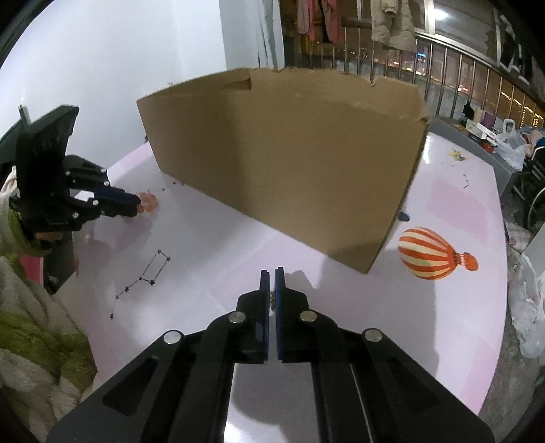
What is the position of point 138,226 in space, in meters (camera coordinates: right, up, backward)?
(-0.147, -0.001, -0.200)

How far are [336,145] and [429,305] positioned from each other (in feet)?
0.446

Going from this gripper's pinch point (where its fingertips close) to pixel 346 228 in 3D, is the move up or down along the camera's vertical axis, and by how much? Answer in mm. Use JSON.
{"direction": "up", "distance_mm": 35}

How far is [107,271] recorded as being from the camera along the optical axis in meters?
0.160

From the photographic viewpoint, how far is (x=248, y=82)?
0.322 meters

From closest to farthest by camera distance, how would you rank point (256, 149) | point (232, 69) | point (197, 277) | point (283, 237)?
1. point (256, 149)
2. point (197, 277)
3. point (283, 237)
4. point (232, 69)

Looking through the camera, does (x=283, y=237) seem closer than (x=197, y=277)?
No

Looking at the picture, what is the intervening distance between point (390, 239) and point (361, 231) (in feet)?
0.226

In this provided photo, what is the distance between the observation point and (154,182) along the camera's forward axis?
0.848 ft

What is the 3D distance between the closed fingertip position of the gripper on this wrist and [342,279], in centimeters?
5.4

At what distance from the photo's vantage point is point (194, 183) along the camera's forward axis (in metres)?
0.224

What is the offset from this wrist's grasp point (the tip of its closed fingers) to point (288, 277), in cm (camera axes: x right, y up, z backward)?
(1.2, -0.2, -2.1)

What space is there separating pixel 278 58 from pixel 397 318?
154.5 cm

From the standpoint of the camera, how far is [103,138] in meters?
1.040

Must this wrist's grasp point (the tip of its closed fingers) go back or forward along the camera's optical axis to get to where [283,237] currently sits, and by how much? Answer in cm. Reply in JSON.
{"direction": "forward", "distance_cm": 4.6}

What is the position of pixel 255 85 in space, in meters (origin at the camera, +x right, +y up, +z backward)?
(-0.027, 0.260, -0.324)

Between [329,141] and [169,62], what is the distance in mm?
1742

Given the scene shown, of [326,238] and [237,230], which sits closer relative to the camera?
[326,238]

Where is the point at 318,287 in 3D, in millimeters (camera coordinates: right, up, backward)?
(34, -44, -142)

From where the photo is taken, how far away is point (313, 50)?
1.690 metres

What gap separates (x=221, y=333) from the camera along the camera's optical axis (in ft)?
0.229

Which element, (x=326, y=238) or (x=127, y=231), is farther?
(x=127, y=231)

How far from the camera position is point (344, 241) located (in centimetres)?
13.4

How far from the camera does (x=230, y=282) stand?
150 mm

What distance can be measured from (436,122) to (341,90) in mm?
952

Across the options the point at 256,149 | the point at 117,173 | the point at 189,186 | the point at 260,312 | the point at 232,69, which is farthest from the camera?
the point at 232,69

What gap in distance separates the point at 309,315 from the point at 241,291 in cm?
7.6
